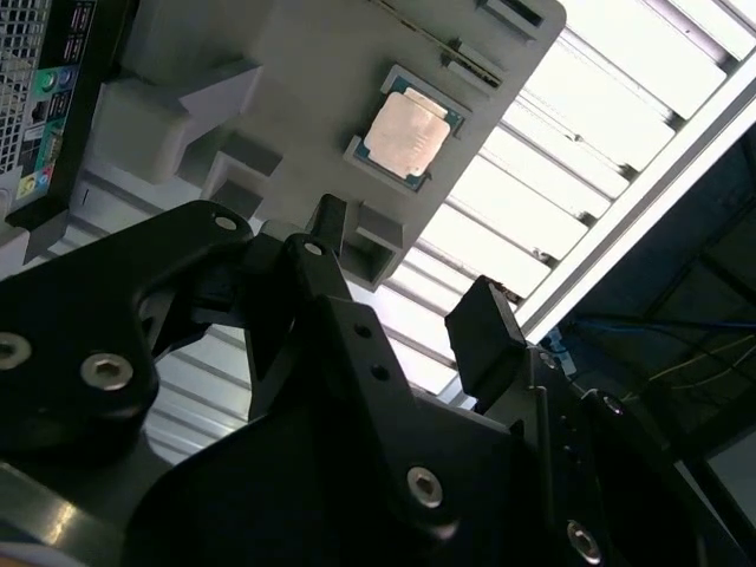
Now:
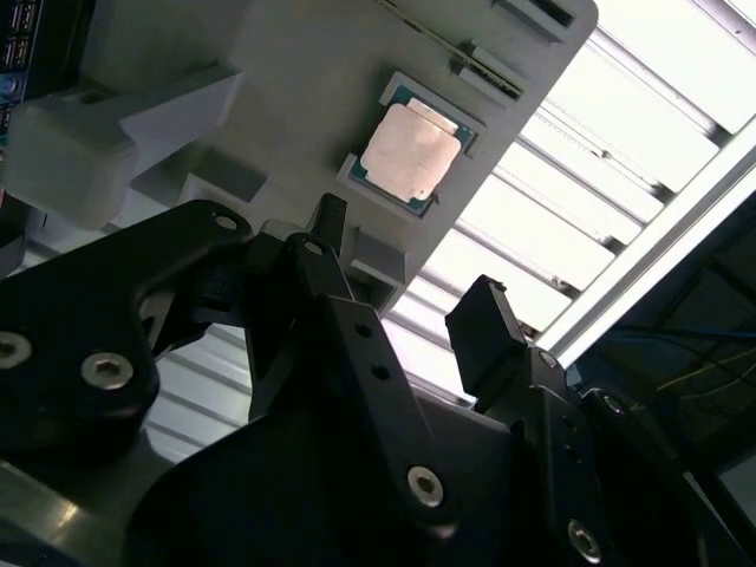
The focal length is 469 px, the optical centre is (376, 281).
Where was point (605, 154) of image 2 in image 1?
[577, 137]
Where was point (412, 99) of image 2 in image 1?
[408, 88]
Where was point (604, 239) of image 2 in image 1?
[579, 214]
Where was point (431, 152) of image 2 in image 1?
[425, 134]
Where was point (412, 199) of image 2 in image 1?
[409, 175]
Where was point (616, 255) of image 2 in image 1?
[589, 228]
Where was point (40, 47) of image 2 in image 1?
[92, 44]
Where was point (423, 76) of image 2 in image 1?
[417, 68]
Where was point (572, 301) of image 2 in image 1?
[551, 270]
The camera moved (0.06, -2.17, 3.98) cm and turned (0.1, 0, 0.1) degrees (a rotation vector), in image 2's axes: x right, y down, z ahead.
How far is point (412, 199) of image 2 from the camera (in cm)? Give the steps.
Match in image 1: (409, 175)
Lens distortion: small
Corrected for the turn = (409, 175) rotated by (-0.1, 0, -0.1) degrees = (409, 176)
Disparity in y = 176 - 199 = -23 px
Pixels from centre = 176 - 281 = -105 px
Depth = (focal length * move down - pixels from centre * move ahead) / disparity = (469 * (-2.17) - (-105) * 3.98) / (-23) = (-1017.73 - (-417.9)) / (-23) = -599.83 / (-23) = 26.1 cm
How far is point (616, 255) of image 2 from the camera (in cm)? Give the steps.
Match in image 1: (589, 228)
Lens distortion: small
Corrected for the turn = (589, 228) rotated by (-0.1, 0, -0.1) degrees = (589, 228)
Disparity in x = 589 - 616 = -27 px
Pixels from centre = 589 - 376 = 213 px
Depth = (focal length * move right - pixels from centre * move ahead) / disparity = (469 * 0.06 - 213 * 3.98) / (-27) = (28.14 - 847.74) / (-27) = -819.6 / (-27) = 30.4 cm
